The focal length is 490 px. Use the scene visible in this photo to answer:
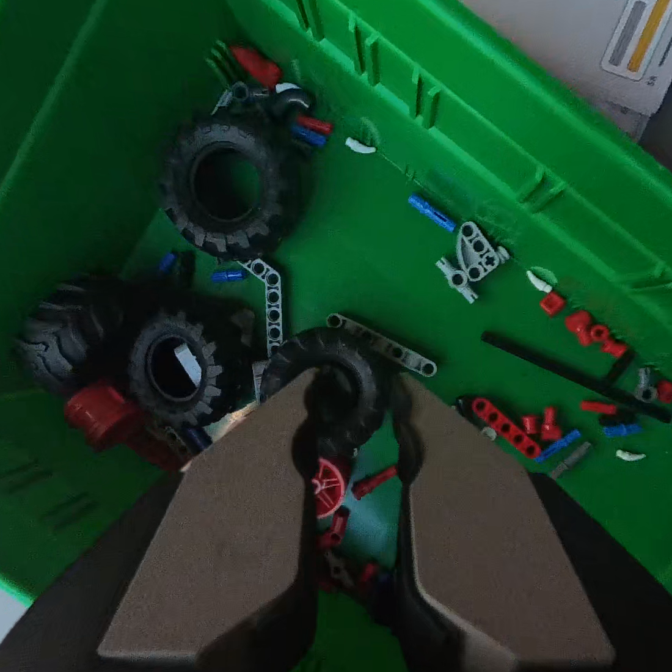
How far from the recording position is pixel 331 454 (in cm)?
20.3

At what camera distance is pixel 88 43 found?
17.4cm

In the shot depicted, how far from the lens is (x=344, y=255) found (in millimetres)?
237

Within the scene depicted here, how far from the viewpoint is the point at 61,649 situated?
6.0 cm

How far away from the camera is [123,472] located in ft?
0.739

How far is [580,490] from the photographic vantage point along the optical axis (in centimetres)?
22.2

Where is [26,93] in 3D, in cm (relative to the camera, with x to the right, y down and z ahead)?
(-9.1, -6.8, 16.8)

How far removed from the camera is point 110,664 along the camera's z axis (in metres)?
0.057

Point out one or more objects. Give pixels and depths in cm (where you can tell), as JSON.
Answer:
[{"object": "red wheel hub", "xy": [327, 484]}, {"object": "green bin", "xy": [92, 91], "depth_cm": 18.5}]

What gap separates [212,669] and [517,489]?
0.192ft

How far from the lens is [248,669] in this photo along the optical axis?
0.061 m

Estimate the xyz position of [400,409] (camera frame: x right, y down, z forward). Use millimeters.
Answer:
(16, 20, 119)
